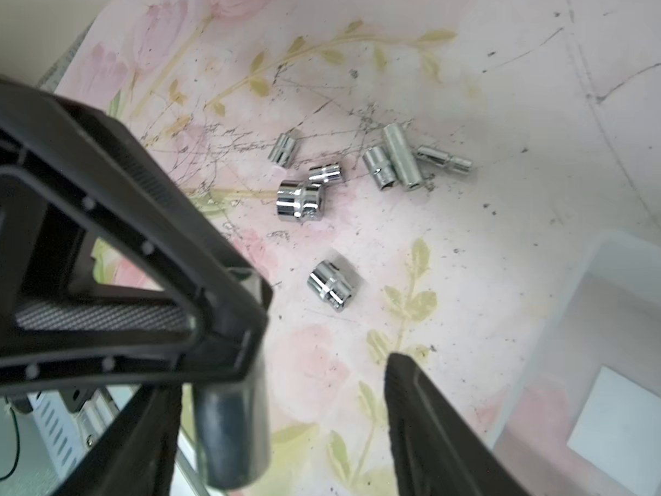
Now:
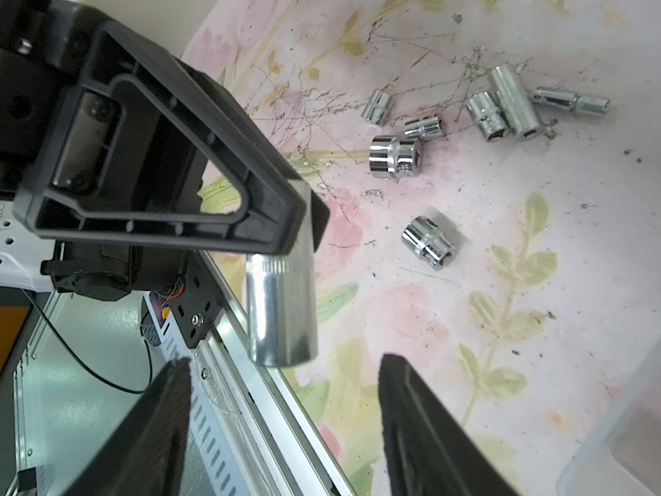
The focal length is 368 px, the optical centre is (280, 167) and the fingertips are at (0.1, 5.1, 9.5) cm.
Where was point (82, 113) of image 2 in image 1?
out of view
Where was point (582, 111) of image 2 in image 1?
[453, 169]
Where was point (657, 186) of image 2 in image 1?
[506, 235]
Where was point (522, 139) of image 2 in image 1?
[408, 190]
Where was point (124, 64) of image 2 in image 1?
out of view
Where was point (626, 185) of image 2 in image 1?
[485, 234]
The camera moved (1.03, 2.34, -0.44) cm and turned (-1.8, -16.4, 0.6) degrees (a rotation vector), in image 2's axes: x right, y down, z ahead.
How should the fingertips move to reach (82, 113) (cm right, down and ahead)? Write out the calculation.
Match in image 1: out of view, so can't triangulate
Estimated depth: about 11.3 cm
Right of the camera: about -6.1 cm
Down from the camera: about -1.5 cm
From the fingertips = (right, down, depth) - fingertips = (-6.1, -1.5, 11.3) - (0.1, 5.1, 9.5) = (-6.2, -6.6, 1.8) cm
Between the fingers? no
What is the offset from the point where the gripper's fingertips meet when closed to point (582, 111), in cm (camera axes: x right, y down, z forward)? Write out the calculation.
Match in image 1: (453, 169)
Lens distortion: small, but non-square pixels can throw off triangulation
Estimated depth: about 21.9 cm
Right of the camera: about 18.1 cm
Down from the camera: about -3.1 cm
From the fingertips = (right, down, depth) - fingertips = (18.1, -3.1, 21.9) - (0.1, 5.1, 9.5) = (18.0, -8.2, 12.4) cm
Between the fingers? no
